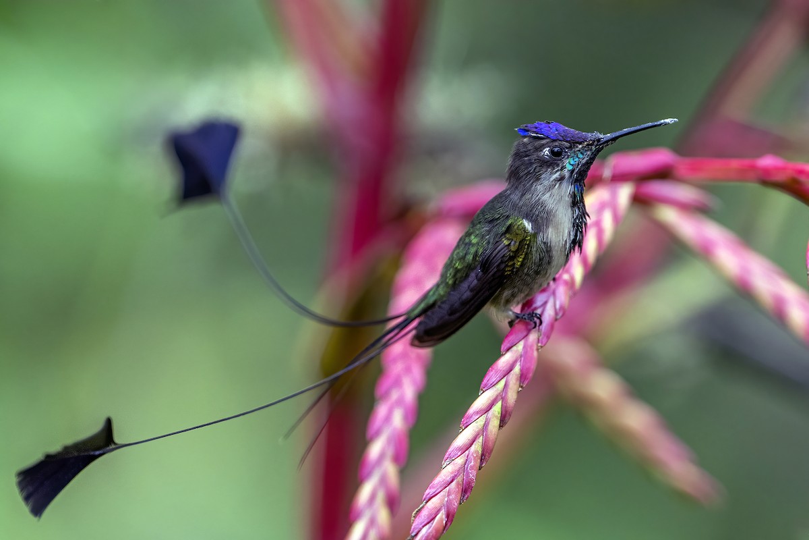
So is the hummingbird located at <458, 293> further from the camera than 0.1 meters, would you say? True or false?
true

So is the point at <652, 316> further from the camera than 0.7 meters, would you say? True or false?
false

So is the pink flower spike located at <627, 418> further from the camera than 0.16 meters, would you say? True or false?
true

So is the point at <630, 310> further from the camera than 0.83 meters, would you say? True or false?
false

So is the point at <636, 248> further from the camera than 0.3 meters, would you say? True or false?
true

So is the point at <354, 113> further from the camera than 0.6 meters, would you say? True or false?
false

